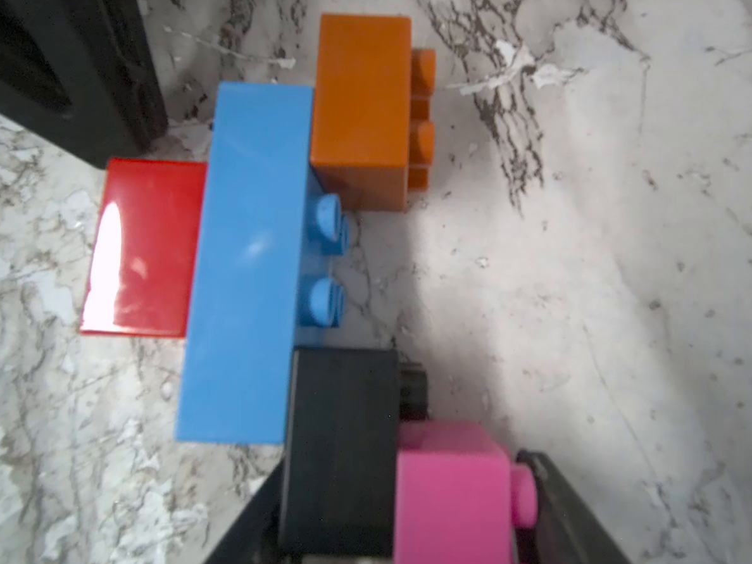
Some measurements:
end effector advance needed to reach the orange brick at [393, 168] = 18mm
